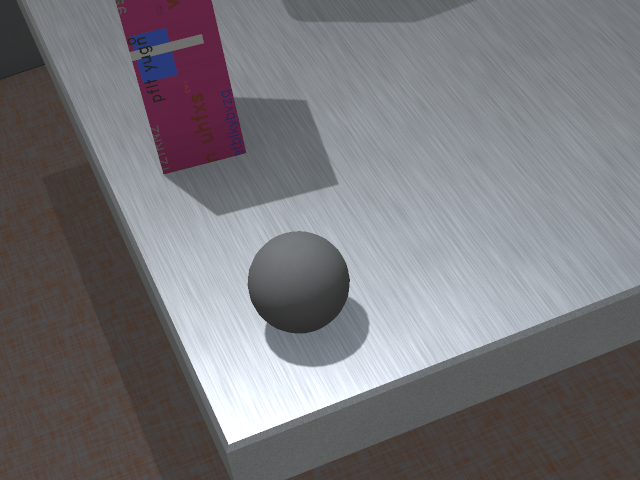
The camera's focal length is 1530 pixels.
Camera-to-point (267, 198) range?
26 inches
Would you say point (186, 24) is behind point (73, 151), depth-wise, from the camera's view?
No
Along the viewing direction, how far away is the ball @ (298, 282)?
23 inches
